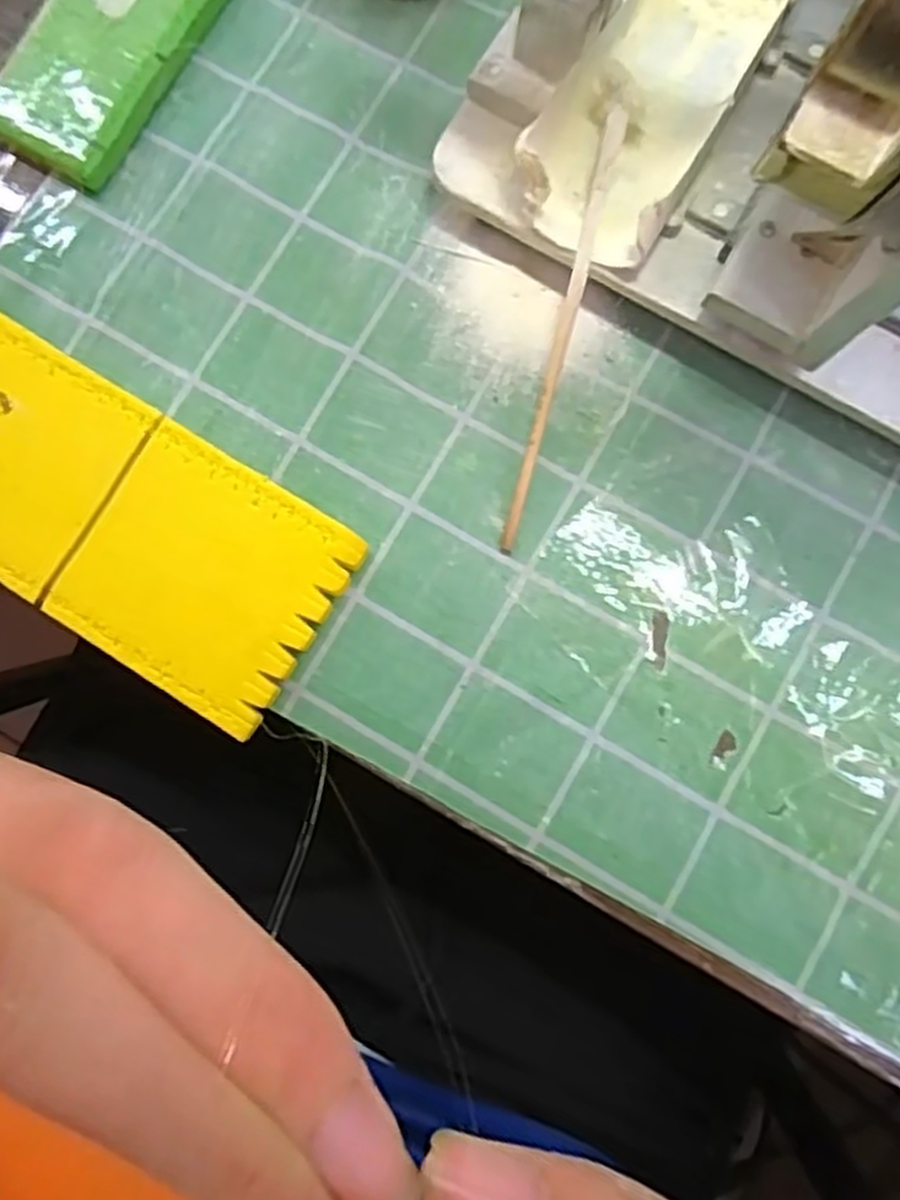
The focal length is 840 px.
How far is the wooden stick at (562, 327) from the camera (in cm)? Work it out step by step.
Opposite edges: (622, 103), (507, 554)
Actual size ~ 16.3 cm
Apparent size = sqrt((622 - 507)**2 + (554 - 103)**2) = 465 px
Distance from the camera = focal length * actual size / apparent size = 840 * 16.3 / 465 = 29.4 cm
